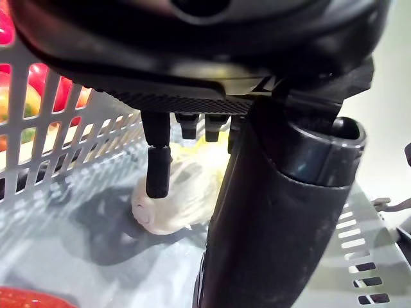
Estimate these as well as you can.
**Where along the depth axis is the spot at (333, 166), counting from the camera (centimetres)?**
4.5

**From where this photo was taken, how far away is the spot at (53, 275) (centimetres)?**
15.0

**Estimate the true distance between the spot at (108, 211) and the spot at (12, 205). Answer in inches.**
2.9

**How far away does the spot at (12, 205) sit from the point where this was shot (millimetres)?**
155

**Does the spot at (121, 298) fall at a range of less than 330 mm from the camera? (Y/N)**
Y

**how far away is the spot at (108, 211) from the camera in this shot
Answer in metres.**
0.199

